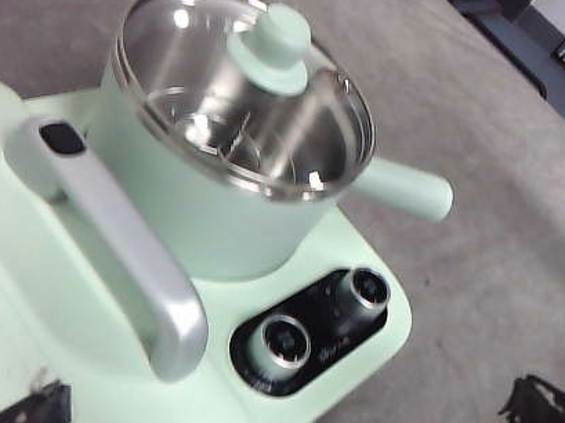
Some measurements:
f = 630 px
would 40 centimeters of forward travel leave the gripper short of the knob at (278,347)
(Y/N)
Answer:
N
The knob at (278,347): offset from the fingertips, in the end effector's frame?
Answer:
1.0 centimeters to the left, then 10.3 centimeters down, then 20.3 centimeters forward.
